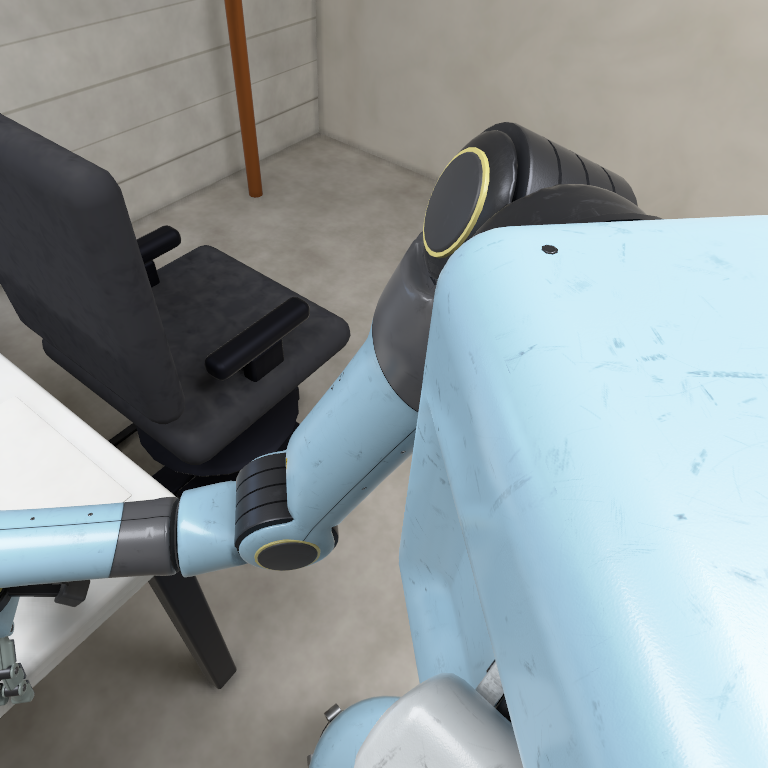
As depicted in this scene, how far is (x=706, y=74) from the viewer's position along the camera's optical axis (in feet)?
6.882

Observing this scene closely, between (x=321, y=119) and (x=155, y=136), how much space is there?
1.119m

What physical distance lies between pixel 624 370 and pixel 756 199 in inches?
102.15

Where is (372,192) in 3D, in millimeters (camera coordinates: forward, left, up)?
(2964, 60, 998)

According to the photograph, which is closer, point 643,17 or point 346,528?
point 346,528

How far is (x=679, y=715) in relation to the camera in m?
0.109

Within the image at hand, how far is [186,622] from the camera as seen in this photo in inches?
41.01

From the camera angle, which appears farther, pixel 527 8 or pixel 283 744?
pixel 527 8

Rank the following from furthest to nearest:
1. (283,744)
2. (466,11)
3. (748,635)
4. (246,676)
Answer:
(466,11) → (246,676) → (283,744) → (748,635)

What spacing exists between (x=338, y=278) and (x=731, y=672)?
2.419 metres

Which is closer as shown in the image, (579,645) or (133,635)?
(579,645)

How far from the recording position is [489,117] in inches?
106.24

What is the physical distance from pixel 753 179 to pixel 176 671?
8.446ft

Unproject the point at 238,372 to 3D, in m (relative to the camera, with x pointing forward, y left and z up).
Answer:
(1.286, 0.329, 0.026)

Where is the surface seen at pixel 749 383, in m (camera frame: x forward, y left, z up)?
(0.163, -0.105, 0.000)

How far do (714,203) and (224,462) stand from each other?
2177 mm

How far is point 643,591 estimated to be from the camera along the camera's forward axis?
12.4 cm

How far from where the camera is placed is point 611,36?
2.209 metres

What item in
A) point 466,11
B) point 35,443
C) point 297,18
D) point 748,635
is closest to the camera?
point 748,635

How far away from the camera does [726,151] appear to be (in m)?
2.200

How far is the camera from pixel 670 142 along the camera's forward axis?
2.298 meters

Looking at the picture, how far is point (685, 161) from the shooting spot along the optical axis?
230.5 cm

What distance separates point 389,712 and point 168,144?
2.865m
